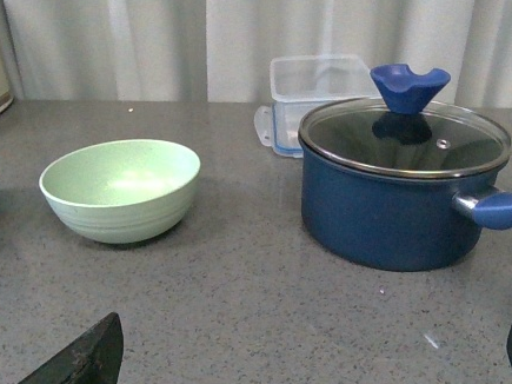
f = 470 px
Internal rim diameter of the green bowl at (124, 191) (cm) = 12.7 cm
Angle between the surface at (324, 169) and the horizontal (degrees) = 79 degrees
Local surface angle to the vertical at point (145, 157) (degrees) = 20 degrees
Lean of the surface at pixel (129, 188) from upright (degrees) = 43 degrees
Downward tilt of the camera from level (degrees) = 28 degrees
